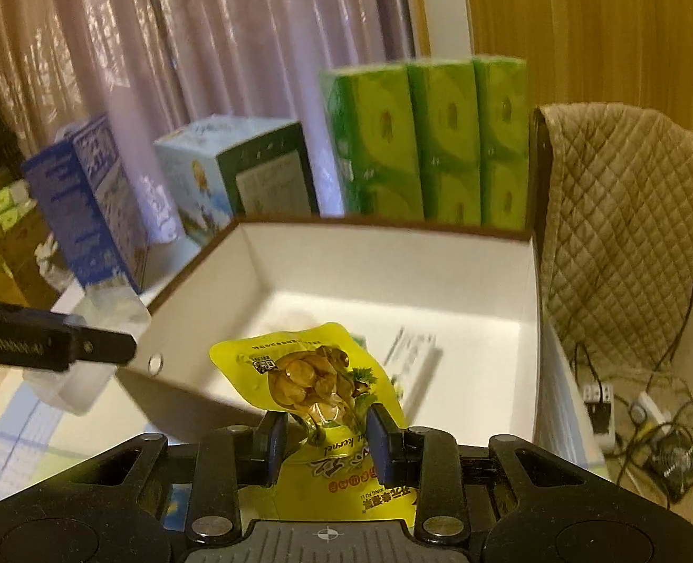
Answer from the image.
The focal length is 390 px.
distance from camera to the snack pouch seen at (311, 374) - 5.4 inches.
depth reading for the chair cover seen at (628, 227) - 21.6 inches.
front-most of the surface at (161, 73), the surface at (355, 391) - The surface at (355, 391).
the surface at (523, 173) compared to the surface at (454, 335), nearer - The surface at (454, 335).
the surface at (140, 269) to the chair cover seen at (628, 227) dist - 33.2 inches.
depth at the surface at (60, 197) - 17.5 inches.
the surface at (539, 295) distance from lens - 11.5 inches.
